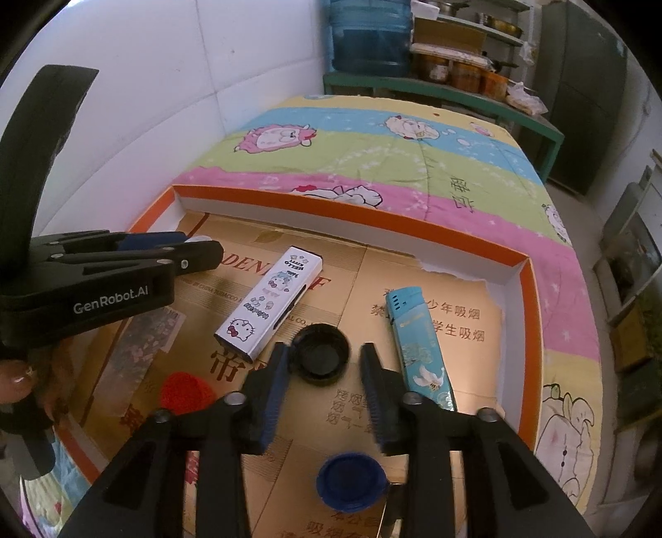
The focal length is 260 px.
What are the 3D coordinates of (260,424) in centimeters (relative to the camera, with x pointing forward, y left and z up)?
(6.5, 1.9, -4.1)

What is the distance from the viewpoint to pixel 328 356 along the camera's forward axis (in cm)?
12.2

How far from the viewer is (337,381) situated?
4.84 inches

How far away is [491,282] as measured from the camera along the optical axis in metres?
0.15

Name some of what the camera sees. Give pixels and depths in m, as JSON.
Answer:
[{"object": "blue cap", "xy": [351, 480], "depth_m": 0.089}, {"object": "white Hello Kitty box", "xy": [269, 302], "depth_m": 0.138}, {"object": "striped cartoon bedspread", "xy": [393, 166], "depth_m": 0.249}, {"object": "tray wall", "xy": [352, 224], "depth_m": 0.169}, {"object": "black cap", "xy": [320, 359], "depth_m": 0.121}, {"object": "red cap", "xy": [186, 391], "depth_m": 0.109}]

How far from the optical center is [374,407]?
3.07 inches

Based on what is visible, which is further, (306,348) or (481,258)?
(481,258)

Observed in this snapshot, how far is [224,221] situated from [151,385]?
14.3cm

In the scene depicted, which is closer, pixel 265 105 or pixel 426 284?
pixel 426 284

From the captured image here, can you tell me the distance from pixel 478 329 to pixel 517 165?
1.028ft

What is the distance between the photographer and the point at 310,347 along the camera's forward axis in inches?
4.86

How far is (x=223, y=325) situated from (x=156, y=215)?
5.68 inches

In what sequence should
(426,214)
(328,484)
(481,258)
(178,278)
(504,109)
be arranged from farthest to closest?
(504,109) > (426,214) > (178,278) > (481,258) > (328,484)

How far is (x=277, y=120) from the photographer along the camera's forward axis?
36.4 cm

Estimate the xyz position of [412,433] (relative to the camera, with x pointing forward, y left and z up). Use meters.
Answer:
(0.060, -0.024, -0.042)

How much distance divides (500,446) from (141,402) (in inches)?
7.08

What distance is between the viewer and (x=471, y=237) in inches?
5.55

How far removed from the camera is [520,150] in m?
0.31
